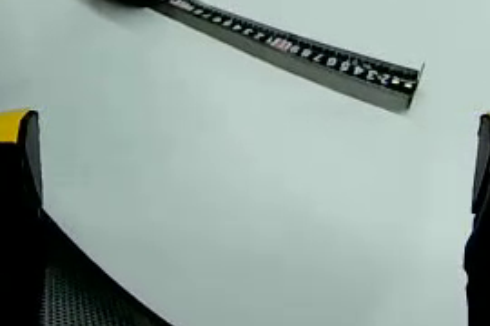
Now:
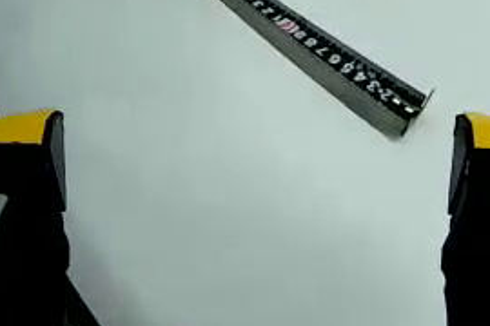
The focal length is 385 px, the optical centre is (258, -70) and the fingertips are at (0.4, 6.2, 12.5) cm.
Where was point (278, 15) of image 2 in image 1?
[269, 37]
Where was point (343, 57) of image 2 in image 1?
[338, 57]
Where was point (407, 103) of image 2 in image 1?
[405, 80]
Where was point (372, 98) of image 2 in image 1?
[374, 84]
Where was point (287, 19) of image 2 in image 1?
[279, 38]
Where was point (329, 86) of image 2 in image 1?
[331, 84]
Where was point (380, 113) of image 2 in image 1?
[384, 95]
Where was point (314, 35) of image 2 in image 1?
[307, 46]
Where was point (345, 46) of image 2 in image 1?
[337, 48]
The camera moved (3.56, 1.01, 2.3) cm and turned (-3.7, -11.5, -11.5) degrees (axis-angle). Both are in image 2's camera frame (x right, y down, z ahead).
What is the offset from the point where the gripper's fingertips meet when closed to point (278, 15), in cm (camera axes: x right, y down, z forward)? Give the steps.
In image 1: (269, 37)
Lens distortion: small
Without the rotation = (269, 37) rotated by (3.7, 11.5, 11.5) degrees = (327, 20)
Shift in x = 327 − 278 = 49 px
Pixels from centre = 327 − 258 = 69 px
Depth = (focal length × move right − pixels from centre × move ahead) ÷ shift = (385 × 3.56 − 69 × 2.3) ÷ 49 = (1370.6 − 158.7) ÷ 49 = 1211.9 ÷ 49 = 24.7 cm
Right of the camera = (x − centre x) × depth ÷ focal length = (278 − 258) × 24.7 ÷ 385 = 1.3 cm
Down from the camera = (y − centre y) × depth ÷ focal length = (15 − (-70)) × 24.7 ÷ 385 = 5.5 cm
From the fingertips = (right, down, depth) − fingertips = (1.3, 5.5, 24.7) − (0.4, 6.2, 12.5) = (0.9, -0.7, 12.2) cm
Between the fingers? no
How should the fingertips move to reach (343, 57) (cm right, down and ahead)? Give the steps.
In image 1: (338, 57)
Lens distortion: small
Without the rotation = (338, 57) rotated by (3.7, 11.5, 11.5) degrees = (394, 58)
Shift in x = 394 − 343 = 51 px
Pixels from centre = 394 − 258 = 136 px
Depth = (focal length × move right − pixels from centre × move ahead) ÷ shift = (385 × 3.56 − 136 × 2.3) ÷ 51 = (1370.6 − 312.8) ÷ 51 = 1057.8 ÷ 51 = 20.7 cm
Right of the camera ≈ 4.9 cm
Down from the camera ≈ 7.3 cm
From the fingertips = (right, down, depth) − fingertips = (4.9, 7.3, 20.7) − (0.4, 6.2, 12.5) = (4.5, 1.1, 8.2) cm
Between the fingers? no
